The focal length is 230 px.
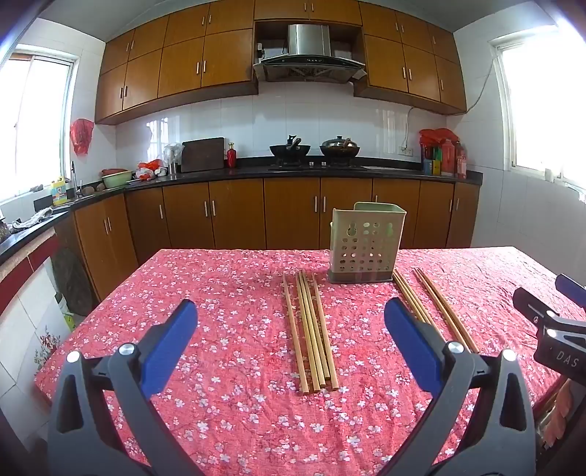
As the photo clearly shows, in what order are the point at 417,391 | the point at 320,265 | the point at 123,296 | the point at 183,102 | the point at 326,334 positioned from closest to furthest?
1. the point at 417,391
2. the point at 326,334
3. the point at 123,296
4. the point at 320,265
5. the point at 183,102

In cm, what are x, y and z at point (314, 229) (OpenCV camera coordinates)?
(15.3, -6.9, 158.5)

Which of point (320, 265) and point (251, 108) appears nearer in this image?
point (320, 265)

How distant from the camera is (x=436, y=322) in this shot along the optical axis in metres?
0.29

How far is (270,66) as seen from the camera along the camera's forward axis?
1.32 m

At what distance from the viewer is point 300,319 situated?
32.2 centimetres

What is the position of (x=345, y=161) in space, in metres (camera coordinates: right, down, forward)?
(0.421, -0.611, 1.662)

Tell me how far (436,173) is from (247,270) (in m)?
2.10

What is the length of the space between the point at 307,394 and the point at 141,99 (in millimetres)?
2202

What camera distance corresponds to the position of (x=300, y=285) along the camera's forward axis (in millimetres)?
409

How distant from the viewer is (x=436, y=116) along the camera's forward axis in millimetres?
1801

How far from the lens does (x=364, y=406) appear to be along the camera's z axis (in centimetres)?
17.8

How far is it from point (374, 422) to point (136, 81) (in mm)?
2406

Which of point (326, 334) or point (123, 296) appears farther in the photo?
point (123, 296)

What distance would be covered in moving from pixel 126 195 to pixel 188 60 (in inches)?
47.94

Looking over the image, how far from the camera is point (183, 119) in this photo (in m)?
1.76

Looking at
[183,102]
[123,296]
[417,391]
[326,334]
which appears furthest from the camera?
[183,102]

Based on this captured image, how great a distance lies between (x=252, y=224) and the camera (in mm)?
1547

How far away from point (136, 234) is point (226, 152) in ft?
3.52

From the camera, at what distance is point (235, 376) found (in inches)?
8.66

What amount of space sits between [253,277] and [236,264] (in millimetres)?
72

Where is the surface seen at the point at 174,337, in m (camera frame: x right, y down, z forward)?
(-0.051, 0.042, 0.081)

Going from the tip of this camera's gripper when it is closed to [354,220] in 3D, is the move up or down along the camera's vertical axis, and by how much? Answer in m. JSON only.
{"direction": "up", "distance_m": 0.065}

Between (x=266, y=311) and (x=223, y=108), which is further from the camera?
(x=223, y=108)

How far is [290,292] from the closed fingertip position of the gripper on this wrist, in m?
0.27

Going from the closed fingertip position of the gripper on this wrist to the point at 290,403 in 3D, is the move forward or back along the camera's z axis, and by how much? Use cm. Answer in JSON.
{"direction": "forward", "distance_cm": 5.9}

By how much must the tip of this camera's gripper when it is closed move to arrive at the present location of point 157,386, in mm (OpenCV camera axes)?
(-51, 21, -70)
